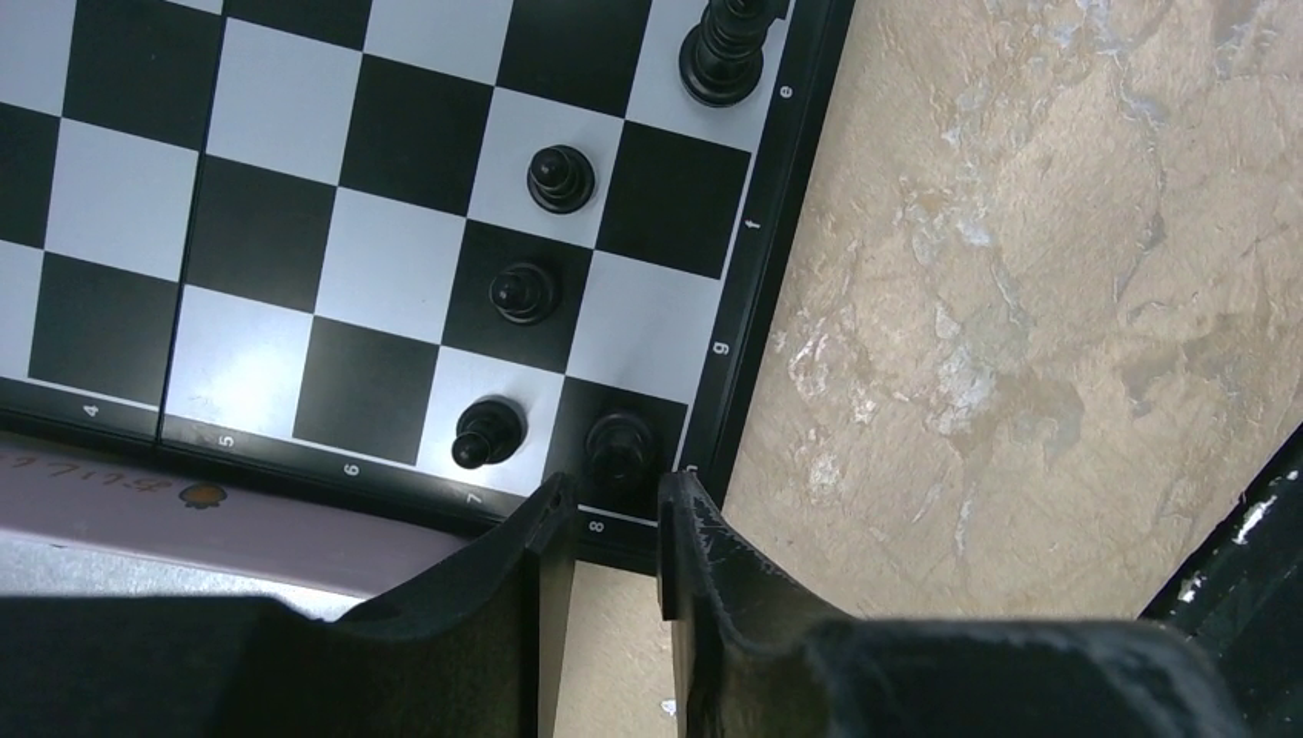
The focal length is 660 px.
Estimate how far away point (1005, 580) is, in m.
0.19
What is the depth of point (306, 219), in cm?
15.7
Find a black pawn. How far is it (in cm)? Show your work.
Pixel: (558, 180)
Edge pixels: (527, 179), (595, 179)
Size in pixels = 595 - 527 = 68 px
Physical size ≈ 1.6 cm
Distance from the camera = focal length · physical size / size in pixels = 660 · 1.6 / 68 = 15.5 cm
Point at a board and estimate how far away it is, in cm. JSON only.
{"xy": [269, 211], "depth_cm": 15.7}
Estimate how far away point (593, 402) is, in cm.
16.5
